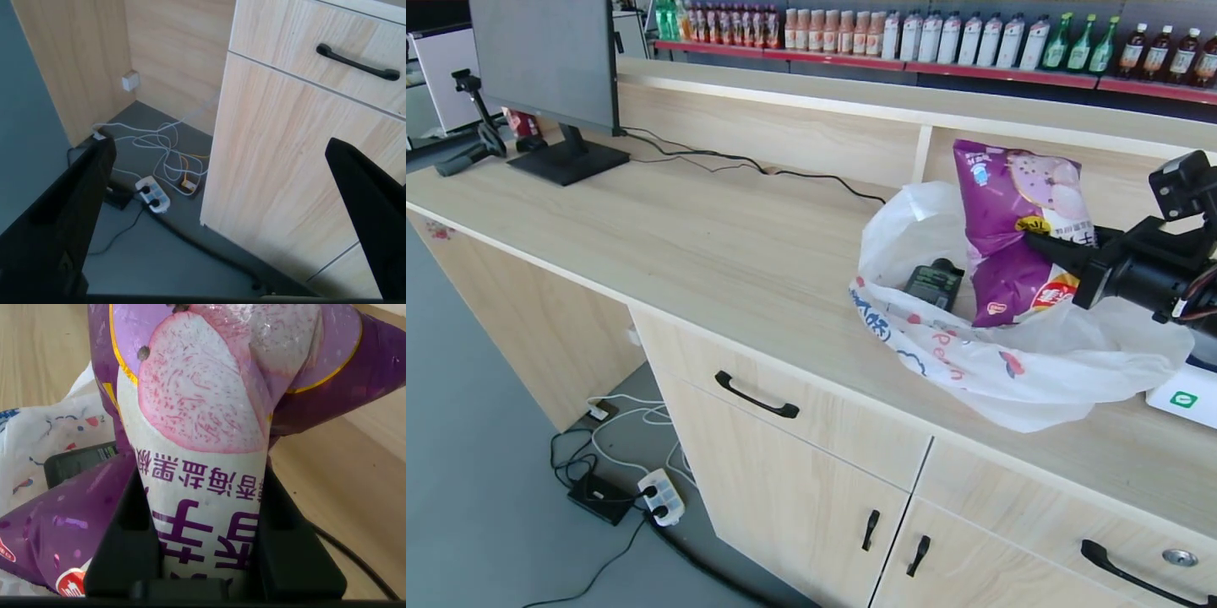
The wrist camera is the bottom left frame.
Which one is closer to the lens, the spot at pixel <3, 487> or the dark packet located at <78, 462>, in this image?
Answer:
spot at pixel <3, 487>
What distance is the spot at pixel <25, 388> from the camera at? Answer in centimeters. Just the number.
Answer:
34.2
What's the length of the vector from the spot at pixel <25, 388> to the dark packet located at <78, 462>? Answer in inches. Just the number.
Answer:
8.4
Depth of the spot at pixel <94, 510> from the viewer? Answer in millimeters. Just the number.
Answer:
98
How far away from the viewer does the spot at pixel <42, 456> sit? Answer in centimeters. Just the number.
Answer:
20.5
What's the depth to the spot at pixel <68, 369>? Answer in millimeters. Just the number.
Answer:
390
